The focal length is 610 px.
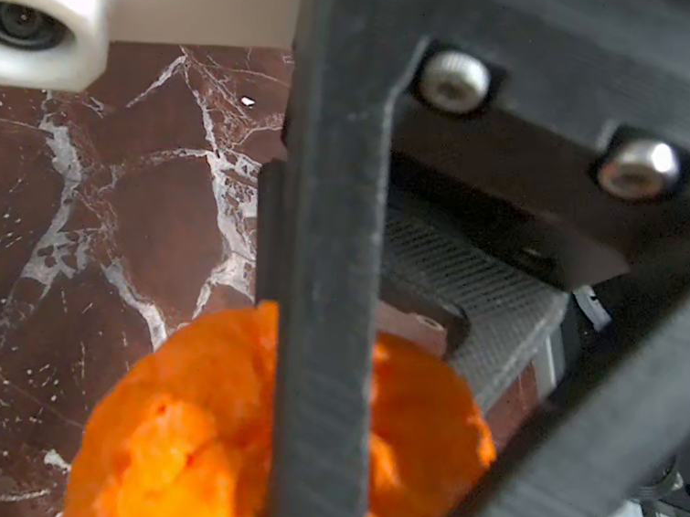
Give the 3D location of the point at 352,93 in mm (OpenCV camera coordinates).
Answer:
(0, -17, 69)

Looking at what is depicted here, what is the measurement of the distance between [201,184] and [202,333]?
0.232 metres

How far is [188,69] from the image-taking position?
34.3 cm

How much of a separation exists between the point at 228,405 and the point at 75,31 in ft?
0.230

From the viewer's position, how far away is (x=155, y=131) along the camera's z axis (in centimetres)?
30.9

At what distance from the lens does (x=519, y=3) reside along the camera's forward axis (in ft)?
0.228

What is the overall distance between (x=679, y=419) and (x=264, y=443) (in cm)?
4.3

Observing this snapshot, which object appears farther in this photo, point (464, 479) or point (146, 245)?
point (146, 245)

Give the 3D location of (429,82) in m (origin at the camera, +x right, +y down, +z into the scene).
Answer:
(0.009, -0.019, 0.071)

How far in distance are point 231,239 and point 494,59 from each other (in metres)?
0.241

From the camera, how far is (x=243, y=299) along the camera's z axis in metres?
0.287

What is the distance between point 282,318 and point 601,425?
1.34 inches

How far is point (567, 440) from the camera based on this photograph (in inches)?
2.85

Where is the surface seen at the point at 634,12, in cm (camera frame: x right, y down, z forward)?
(3.1, -2.6, 7.2)

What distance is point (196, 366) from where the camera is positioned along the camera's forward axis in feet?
0.264

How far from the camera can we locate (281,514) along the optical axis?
6.6 centimetres

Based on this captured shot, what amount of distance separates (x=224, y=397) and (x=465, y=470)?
1.19 inches

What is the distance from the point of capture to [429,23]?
69mm

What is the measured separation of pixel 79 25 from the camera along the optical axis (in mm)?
100

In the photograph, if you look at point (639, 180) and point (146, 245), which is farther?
point (146, 245)
